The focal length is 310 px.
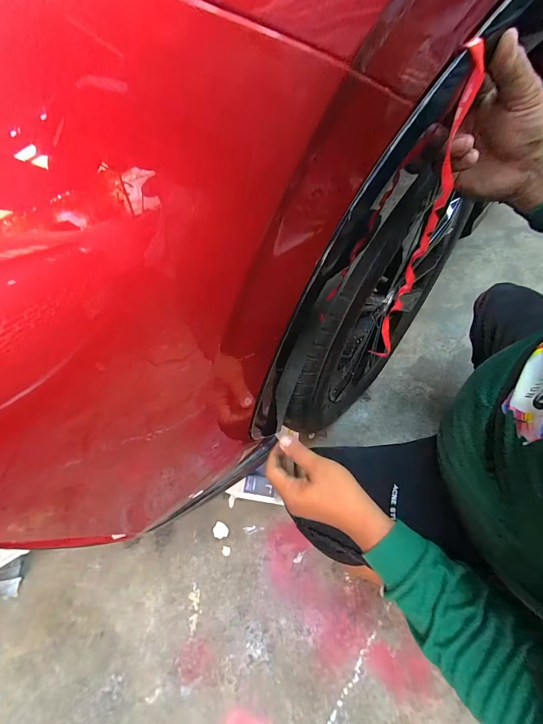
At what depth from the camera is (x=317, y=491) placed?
0.37 meters

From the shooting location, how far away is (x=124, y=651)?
26.81 inches

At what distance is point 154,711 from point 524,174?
1059 mm

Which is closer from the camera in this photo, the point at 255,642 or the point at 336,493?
the point at 336,493

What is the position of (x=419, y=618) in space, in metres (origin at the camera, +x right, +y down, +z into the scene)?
(0.147, 0.254, 0.311)

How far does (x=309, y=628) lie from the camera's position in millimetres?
688

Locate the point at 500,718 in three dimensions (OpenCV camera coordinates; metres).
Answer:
(0.187, 0.291, 0.256)

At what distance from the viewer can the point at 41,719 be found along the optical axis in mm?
634

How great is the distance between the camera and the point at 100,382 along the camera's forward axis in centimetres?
40.6

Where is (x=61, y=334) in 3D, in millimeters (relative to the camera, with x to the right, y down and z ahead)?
(-245, -32, 367)

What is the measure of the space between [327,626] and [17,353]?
0.79 metres

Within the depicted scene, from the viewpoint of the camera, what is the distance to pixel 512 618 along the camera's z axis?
0.953ft

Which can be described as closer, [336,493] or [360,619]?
[336,493]

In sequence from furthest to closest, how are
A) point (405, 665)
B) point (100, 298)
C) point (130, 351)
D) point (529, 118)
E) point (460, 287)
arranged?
point (460, 287) > point (405, 665) > point (130, 351) > point (100, 298) > point (529, 118)

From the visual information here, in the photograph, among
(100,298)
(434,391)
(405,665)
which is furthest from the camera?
(434,391)

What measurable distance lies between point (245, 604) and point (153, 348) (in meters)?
0.65

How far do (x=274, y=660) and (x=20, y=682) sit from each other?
0.54 m

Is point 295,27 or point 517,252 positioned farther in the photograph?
point 517,252

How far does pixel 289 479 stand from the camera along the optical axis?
0.40m

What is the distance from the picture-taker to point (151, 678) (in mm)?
657

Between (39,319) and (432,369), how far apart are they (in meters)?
1.03

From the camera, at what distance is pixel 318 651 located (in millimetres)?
666

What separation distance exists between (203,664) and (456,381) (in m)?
0.98
